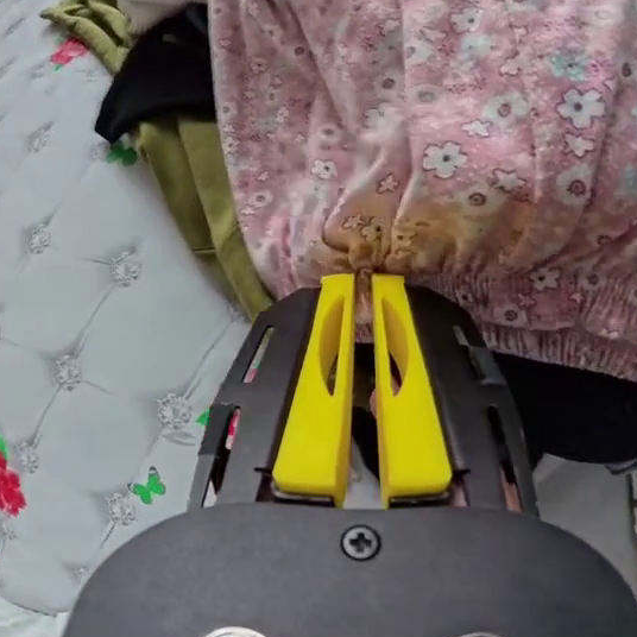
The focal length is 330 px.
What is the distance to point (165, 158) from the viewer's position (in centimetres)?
21.7

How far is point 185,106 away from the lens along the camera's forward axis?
197 millimetres

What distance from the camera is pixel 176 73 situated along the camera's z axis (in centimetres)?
19.6

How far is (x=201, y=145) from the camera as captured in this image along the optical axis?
19.8 centimetres

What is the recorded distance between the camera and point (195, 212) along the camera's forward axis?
23.4cm
